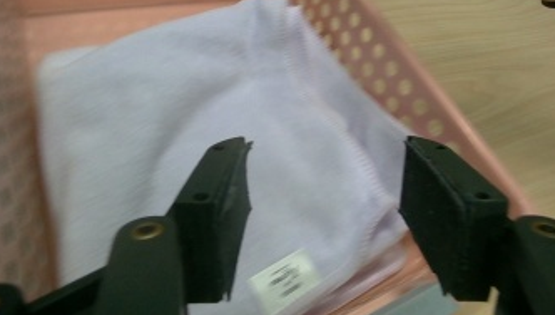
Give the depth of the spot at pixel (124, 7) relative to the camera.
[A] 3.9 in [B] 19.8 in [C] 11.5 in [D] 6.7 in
[C]
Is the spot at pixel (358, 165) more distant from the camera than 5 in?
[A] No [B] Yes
[B]
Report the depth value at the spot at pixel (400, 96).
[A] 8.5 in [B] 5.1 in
[A]
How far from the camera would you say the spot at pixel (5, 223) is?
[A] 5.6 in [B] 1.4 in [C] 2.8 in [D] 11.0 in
[A]
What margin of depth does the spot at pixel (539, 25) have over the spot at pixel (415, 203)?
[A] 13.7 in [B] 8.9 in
[A]
